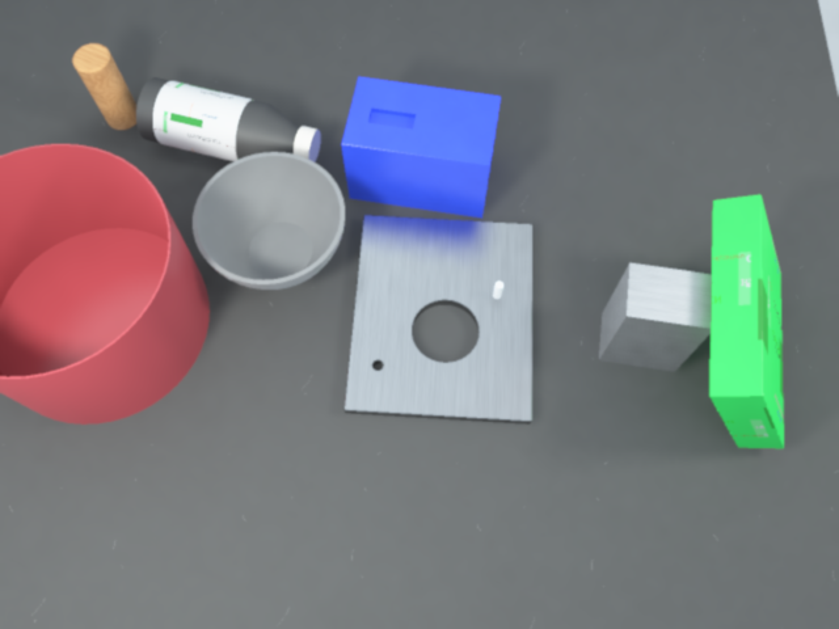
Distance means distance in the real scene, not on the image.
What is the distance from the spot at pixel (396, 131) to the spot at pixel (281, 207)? 119mm
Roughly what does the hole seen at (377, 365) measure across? 9mm
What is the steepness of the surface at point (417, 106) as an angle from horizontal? 1 degree
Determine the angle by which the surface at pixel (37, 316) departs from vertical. 90 degrees
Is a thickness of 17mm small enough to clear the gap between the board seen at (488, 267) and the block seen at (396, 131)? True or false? False
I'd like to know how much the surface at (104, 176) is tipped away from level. 89 degrees
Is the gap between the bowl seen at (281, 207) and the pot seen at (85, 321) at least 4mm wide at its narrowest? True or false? True
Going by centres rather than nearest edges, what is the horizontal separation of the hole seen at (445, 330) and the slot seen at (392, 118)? 155mm
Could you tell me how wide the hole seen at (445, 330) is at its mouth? 53mm
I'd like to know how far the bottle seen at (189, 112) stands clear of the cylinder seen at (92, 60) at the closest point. 23mm
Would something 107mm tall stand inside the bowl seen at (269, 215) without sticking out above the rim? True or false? False
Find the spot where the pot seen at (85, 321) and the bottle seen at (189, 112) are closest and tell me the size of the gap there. 74mm
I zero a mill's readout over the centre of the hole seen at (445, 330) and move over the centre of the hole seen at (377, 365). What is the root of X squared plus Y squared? 59mm
